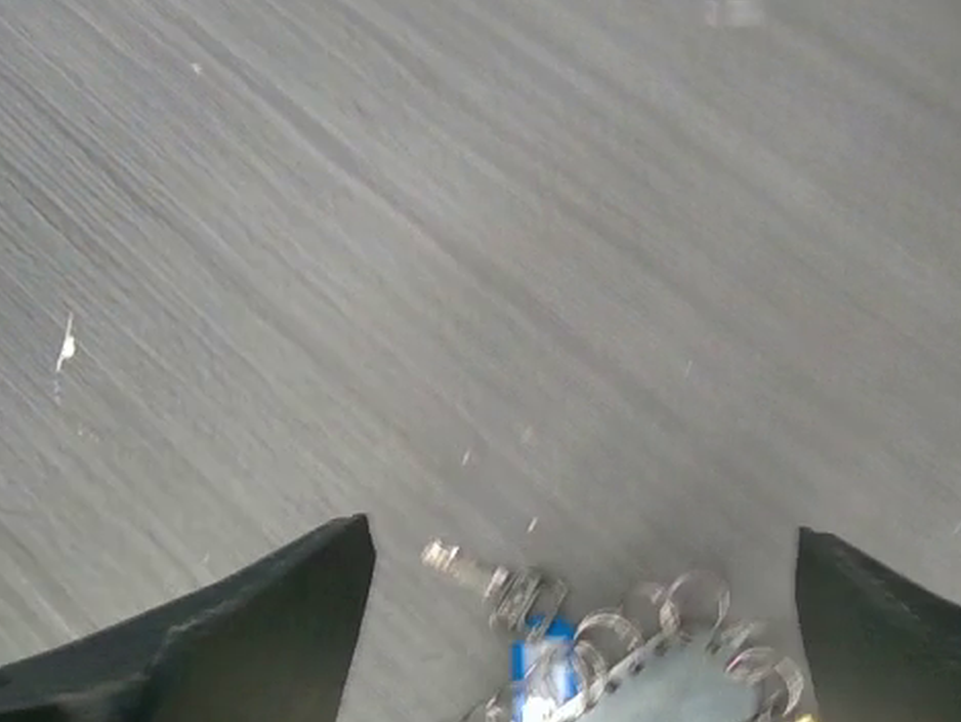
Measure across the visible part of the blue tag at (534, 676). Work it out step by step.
Physical size ≈ 2.1 cm
Edges: (511, 678), (574, 673)
Apparent size = √((574 − 511)² + (678 − 673)²) = 63 px
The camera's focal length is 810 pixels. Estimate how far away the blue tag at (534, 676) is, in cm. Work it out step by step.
Depth = focal length × physical size / apparent size = 810 × 2.1 / 63 = 27.0 cm
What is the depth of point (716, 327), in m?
0.285
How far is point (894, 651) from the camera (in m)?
0.102
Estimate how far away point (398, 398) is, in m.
0.291
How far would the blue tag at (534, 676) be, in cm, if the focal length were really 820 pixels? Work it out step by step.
Depth = focal length × physical size / apparent size = 820 × 2.1 / 63 = 27.3 cm
